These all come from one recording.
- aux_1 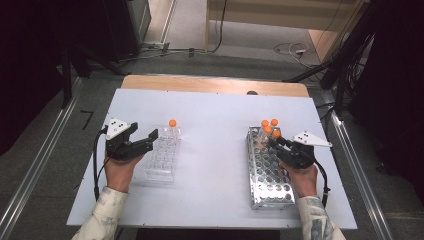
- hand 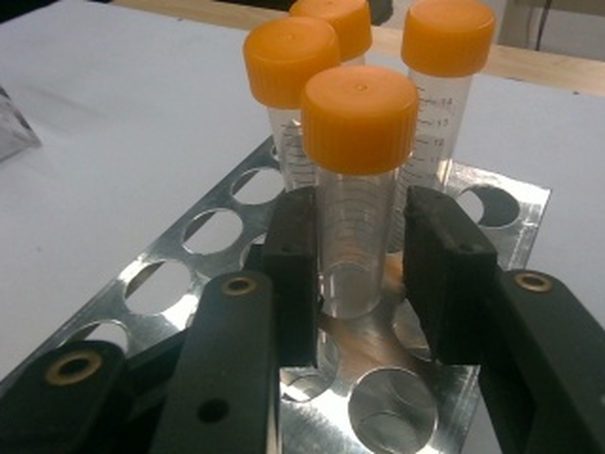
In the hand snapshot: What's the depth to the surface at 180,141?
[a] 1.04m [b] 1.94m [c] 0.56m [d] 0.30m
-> [d]
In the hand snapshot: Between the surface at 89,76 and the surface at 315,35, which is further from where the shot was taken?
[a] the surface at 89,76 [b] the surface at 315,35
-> [a]
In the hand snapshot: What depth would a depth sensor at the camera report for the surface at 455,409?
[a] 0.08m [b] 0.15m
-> [a]
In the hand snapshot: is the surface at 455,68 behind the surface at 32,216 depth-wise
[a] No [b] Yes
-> [a]
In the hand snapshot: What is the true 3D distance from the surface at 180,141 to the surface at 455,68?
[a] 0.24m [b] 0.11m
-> [a]
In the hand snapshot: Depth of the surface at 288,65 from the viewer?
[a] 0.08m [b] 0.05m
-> [a]
